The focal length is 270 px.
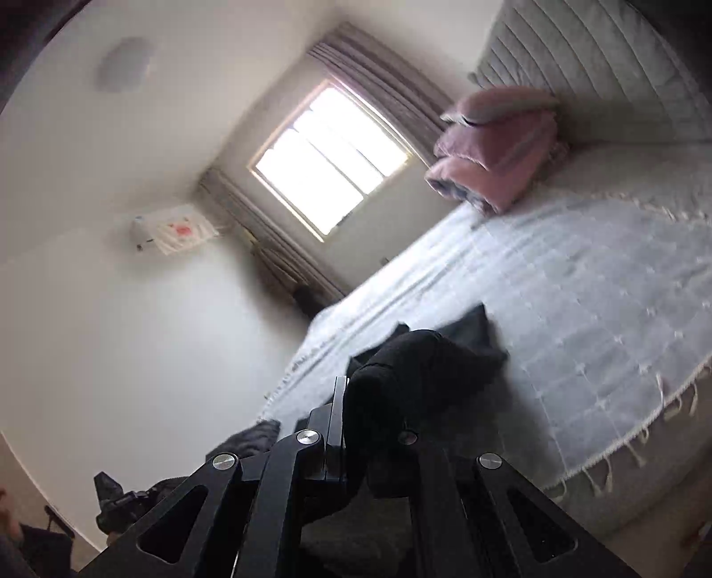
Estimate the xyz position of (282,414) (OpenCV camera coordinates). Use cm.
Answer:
(-31.3, 42.4, 104.8)

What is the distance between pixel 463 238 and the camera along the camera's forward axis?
3.485 feet

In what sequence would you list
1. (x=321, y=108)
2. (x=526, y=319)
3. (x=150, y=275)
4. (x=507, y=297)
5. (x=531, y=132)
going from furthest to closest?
(x=321, y=108) > (x=150, y=275) > (x=531, y=132) > (x=507, y=297) > (x=526, y=319)

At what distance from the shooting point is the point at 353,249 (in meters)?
2.715

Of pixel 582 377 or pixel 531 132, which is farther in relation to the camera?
pixel 531 132

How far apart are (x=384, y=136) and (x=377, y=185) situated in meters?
0.534

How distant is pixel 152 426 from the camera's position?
3.816 feet

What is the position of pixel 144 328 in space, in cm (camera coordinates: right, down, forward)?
(-144.2, 11.3, 144.6)

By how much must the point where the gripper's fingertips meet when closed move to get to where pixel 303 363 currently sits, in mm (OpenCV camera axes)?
(-294, 239, 1296)

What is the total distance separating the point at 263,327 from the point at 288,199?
1.405 metres

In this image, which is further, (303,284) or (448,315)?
(303,284)

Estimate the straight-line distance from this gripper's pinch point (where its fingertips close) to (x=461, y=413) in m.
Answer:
0.335

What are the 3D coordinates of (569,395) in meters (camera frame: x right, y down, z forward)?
(0.273, 0.108, 0.266)

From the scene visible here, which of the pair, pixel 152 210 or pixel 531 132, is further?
pixel 152 210

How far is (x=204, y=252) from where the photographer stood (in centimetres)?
227.0

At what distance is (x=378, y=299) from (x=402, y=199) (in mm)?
1563

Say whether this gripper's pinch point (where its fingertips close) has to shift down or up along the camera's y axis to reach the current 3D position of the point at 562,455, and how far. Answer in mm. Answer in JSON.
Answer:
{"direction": "down", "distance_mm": 127}

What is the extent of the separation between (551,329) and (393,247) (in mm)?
2334

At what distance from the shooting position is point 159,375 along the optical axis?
138.5cm

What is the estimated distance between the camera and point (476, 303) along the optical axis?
64.1cm

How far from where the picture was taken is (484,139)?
78.6cm

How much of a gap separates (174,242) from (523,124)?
2472 millimetres

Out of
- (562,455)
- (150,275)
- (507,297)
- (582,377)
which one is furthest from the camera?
(150,275)

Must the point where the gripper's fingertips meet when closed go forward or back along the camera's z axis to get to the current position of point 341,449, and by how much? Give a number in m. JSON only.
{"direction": "back", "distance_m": 0.048}

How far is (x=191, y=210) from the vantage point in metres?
2.304

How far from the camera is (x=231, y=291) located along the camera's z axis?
2.298m

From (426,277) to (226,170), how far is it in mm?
2727
